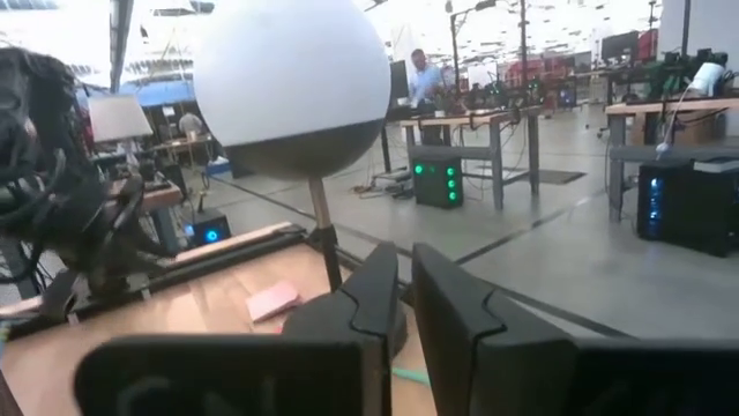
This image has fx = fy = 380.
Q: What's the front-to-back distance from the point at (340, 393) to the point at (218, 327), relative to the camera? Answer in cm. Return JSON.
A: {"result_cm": 50}
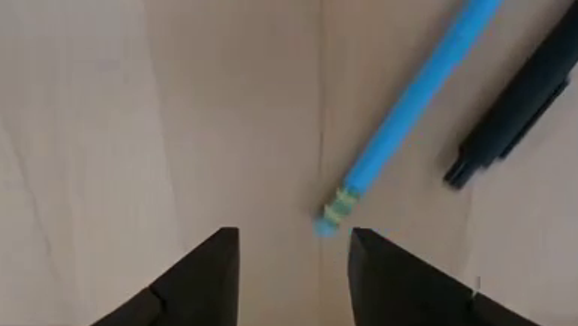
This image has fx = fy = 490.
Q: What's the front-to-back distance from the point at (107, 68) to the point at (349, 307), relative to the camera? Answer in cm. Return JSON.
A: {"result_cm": 5}
